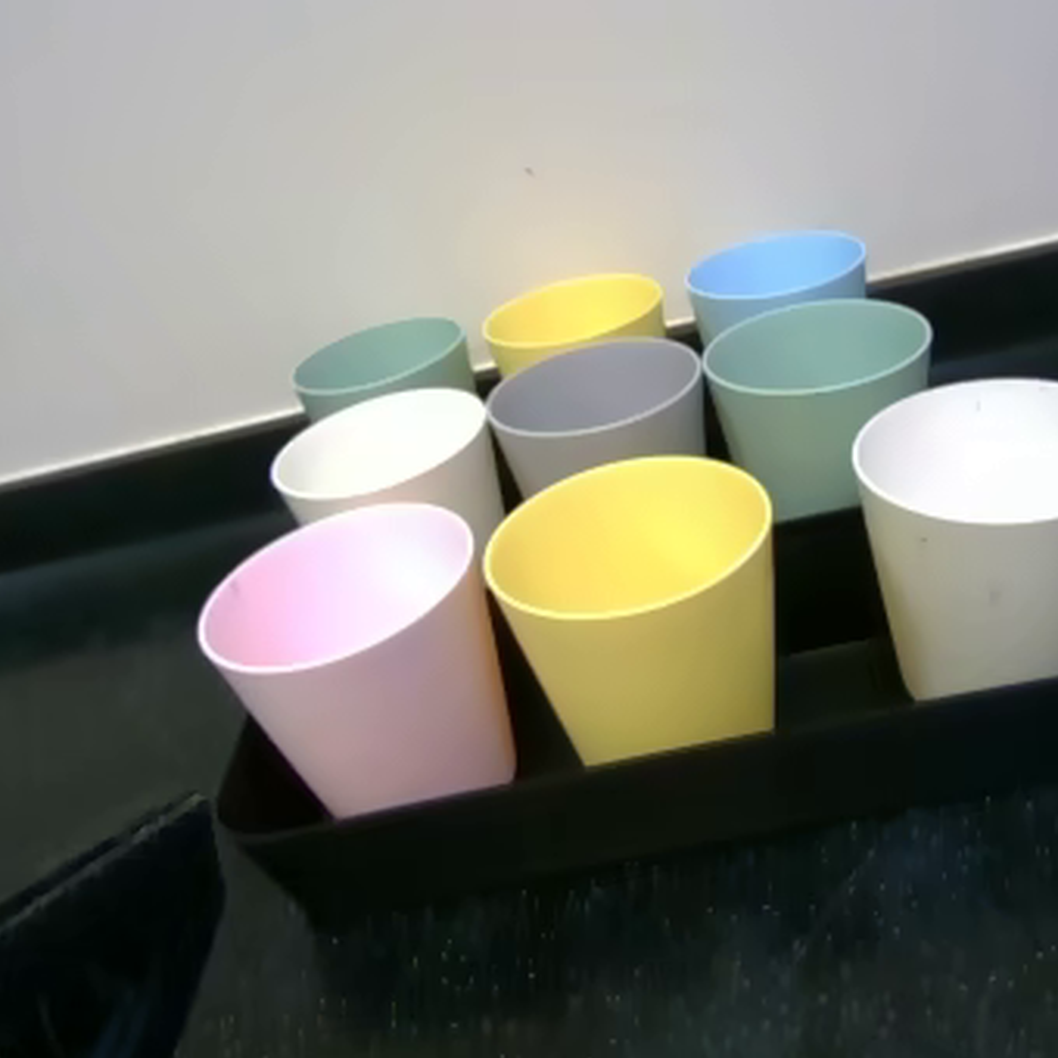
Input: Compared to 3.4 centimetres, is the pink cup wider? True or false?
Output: True
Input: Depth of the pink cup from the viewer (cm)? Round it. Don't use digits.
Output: Twenty-five centimetres
